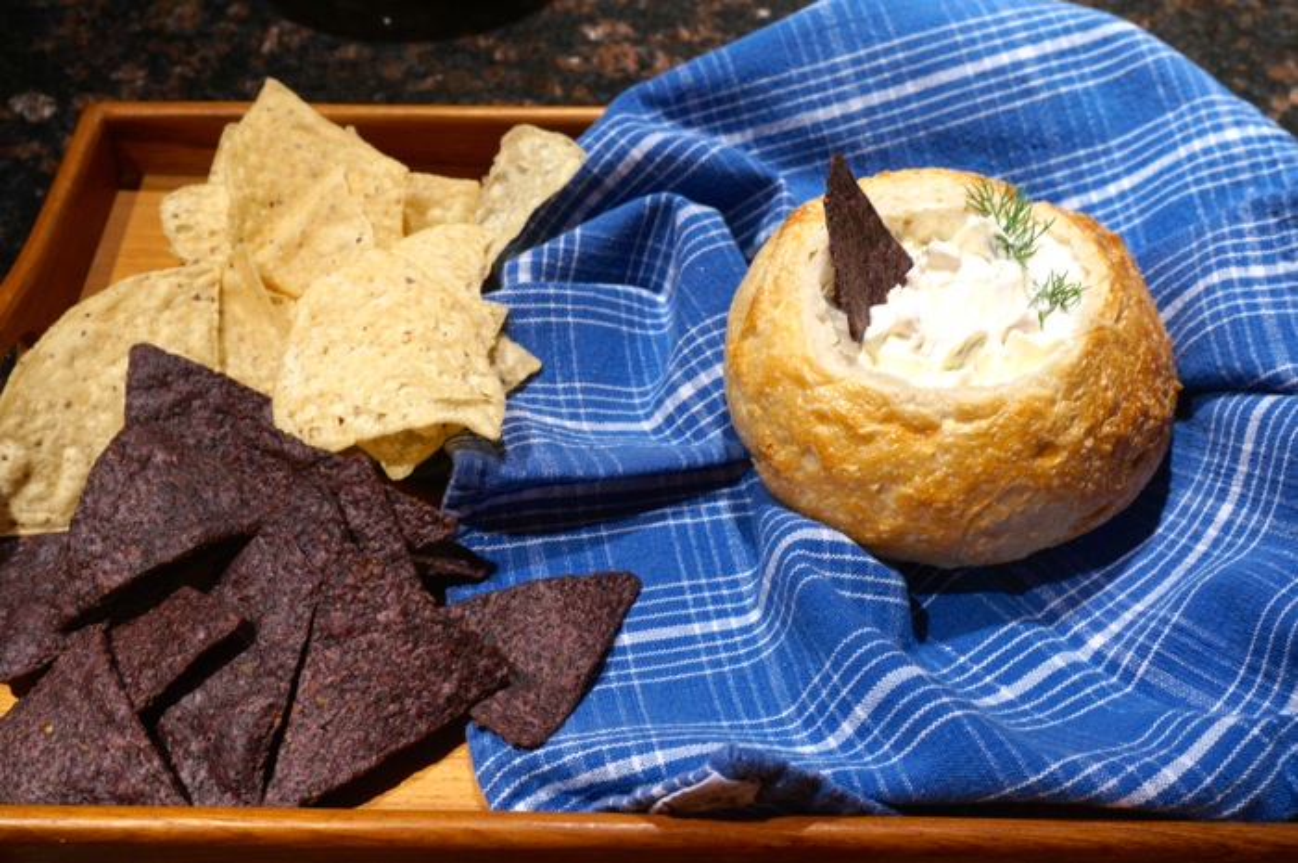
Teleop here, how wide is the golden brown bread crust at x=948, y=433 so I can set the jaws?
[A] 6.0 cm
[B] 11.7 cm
B

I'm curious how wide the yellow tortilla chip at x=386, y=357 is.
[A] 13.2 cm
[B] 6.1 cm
B

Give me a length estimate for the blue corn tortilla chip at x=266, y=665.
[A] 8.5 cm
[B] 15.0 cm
A

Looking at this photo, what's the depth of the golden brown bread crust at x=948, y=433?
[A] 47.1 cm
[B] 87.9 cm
A

